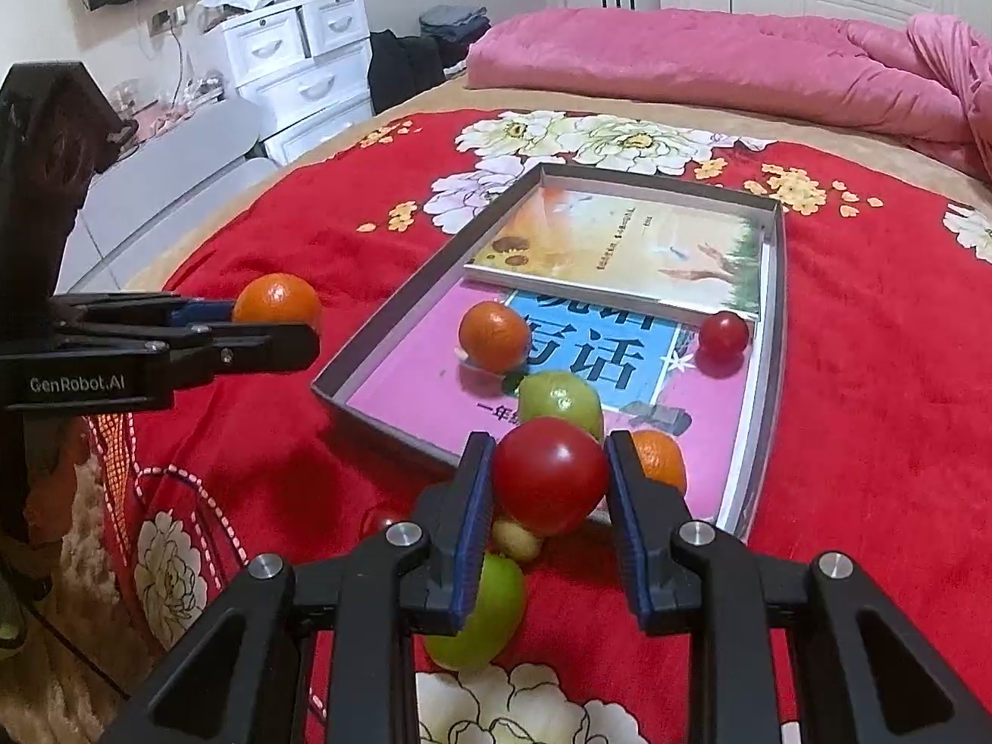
Query: If you cut out the green fruit at (496, 614) and the orange at (273, 295) and pasted them in a row reversing their left-to-right order, which would be leftmost, the green fruit at (496, 614) or the orange at (273, 295)?
Result: the green fruit
Query: If they were exactly equal in size, which would fill more of the frame: the tomato at (547, 470) or the green fruit at (496, 614)?
Result: the tomato
Query: Suppose the tomato at (547, 470) leans over sideways onto the orange at (273, 295). Which side of the tomato at (547, 470) should be propped, left or right, camera's view?
Result: left
